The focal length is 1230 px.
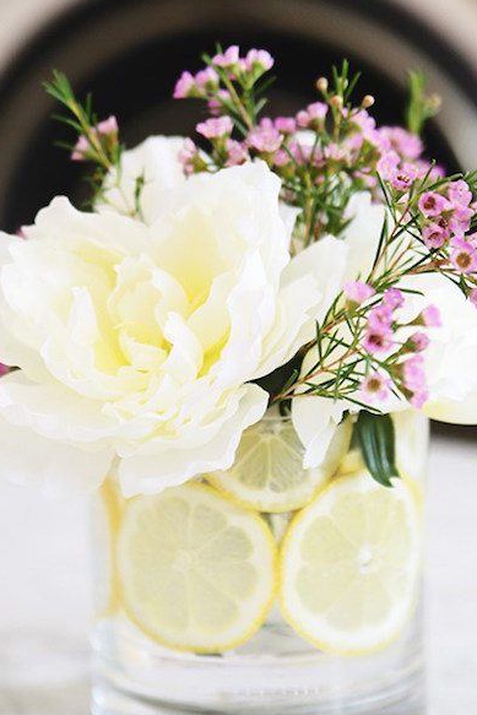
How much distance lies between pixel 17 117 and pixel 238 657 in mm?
2253

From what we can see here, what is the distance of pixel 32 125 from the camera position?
2.66 m

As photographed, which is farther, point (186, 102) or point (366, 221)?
point (186, 102)

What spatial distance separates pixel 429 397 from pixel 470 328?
0.06m

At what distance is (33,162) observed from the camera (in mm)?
2705

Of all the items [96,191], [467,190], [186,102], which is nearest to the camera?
[467,190]

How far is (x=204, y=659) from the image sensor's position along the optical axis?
0.54 metres

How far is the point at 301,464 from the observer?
542mm

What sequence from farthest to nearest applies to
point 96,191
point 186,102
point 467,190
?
point 186,102 > point 96,191 > point 467,190

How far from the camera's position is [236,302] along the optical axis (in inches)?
19.2

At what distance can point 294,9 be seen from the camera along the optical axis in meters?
2.58

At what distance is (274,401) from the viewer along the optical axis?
0.52 metres

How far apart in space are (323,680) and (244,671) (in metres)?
0.04

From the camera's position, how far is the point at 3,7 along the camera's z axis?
2.60 metres

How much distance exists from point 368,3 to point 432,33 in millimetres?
147

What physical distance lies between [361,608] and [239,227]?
7.2 inches

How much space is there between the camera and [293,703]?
1.79 ft

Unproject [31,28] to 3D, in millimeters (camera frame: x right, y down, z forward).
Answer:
(-440, -697, 2621)

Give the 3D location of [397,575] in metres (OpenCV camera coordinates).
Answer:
(0.07, 0.10, 0.57)

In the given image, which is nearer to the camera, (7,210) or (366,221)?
(366,221)

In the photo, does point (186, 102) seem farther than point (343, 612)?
Yes

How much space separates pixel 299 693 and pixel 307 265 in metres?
0.19

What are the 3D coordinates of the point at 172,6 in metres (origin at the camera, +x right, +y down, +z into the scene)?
(-0.14, -0.74, 2.61)
